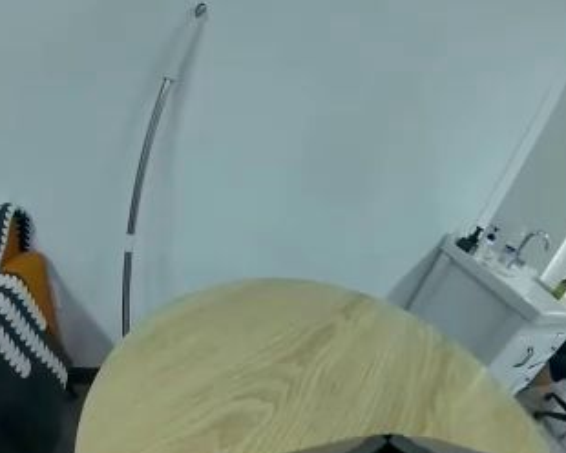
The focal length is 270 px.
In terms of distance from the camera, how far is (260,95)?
0.69 m

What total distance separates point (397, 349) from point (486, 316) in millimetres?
646

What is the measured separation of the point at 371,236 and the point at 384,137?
1.062ft

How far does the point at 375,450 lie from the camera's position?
7.3 centimetres

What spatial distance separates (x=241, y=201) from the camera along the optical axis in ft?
2.57

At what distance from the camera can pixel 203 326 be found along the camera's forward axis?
13.85 inches

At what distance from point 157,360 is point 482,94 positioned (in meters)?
1.10

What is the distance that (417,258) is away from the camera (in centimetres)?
100.5

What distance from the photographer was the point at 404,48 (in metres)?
0.69

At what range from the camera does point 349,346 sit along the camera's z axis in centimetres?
36.6

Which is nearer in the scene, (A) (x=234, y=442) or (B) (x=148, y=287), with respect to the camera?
(A) (x=234, y=442)

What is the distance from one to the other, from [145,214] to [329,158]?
495mm

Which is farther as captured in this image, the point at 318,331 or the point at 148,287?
the point at 148,287

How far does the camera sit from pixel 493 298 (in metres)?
0.73

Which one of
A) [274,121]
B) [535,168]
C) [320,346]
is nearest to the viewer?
[320,346]

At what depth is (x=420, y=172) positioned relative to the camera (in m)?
0.85

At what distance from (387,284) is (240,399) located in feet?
2.93

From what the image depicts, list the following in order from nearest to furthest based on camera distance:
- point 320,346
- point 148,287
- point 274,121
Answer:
point 320,346 → point 274,121 → point 148,287

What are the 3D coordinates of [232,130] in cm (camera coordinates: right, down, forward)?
(-12.5, -22.9, 71.0)

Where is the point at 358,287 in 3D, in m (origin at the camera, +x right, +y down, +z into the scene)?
(0.275, 0.224, 0.992)

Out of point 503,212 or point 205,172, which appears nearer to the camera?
point 205,172

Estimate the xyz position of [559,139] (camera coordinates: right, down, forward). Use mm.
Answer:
(1305, -561, 965)

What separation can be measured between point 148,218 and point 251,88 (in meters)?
0.39
